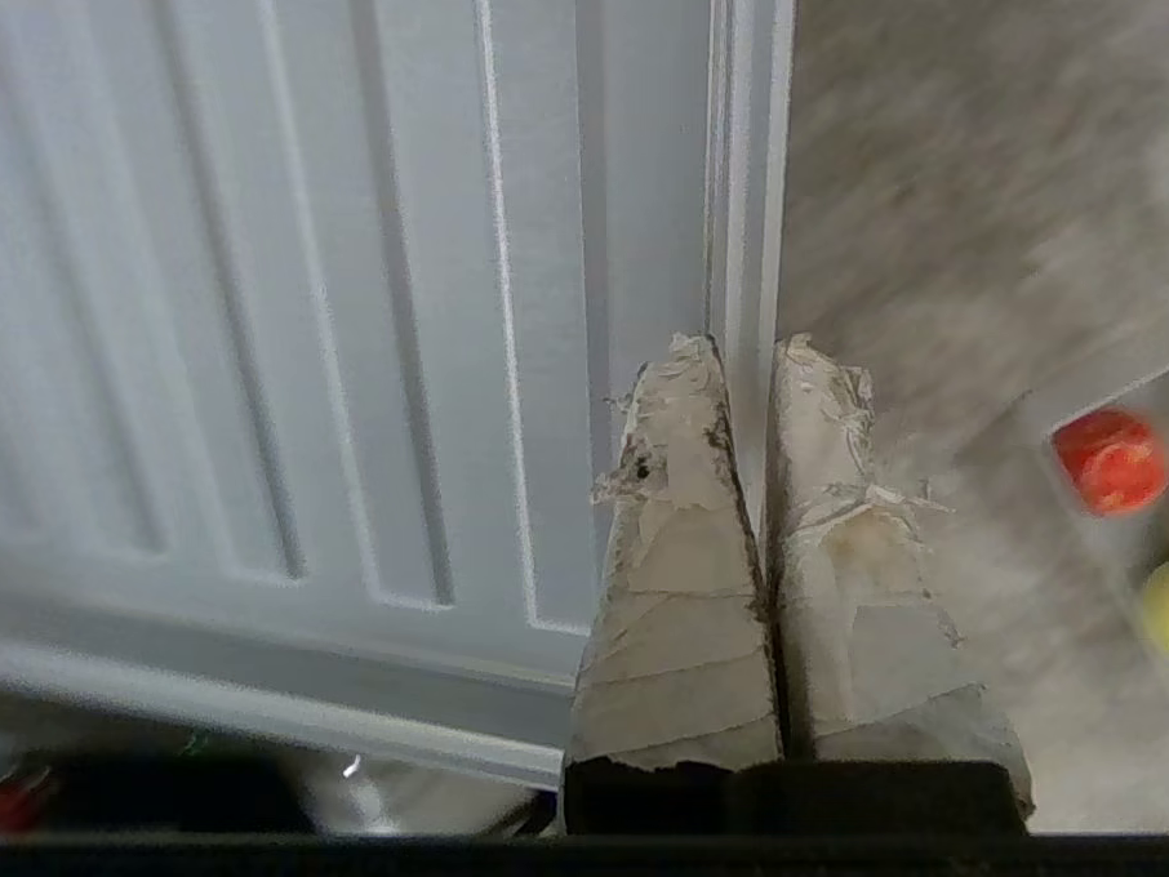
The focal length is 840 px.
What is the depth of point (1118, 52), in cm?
44.9
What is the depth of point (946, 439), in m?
0.522
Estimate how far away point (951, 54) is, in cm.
45.7
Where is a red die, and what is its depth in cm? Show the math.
Pixel: (1112, 453)
Opposite edges: (1070, 482), (1159, 438)
Apparent size = sqrt((1159 - 1070)**2 + (482 - 438)**2) = 99 px
Physical size ~ 5.5 cm
Distance from the camera = focal length * physical size / apparent size = 840 * 5.5 / 99 = 46.7 cm
